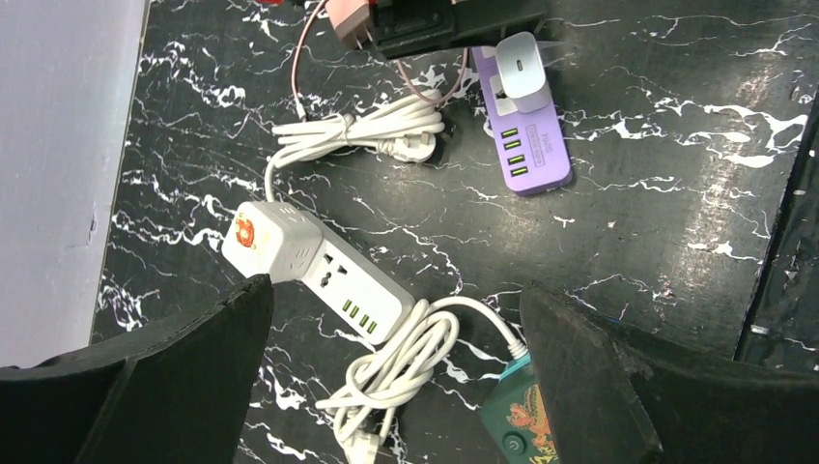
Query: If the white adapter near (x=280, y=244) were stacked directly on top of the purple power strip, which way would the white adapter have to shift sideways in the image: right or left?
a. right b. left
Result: a
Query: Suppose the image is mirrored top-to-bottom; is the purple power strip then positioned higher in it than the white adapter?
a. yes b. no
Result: b
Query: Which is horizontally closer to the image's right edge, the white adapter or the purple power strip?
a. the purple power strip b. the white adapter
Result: a
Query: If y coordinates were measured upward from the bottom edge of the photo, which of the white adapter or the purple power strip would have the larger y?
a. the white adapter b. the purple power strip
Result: b
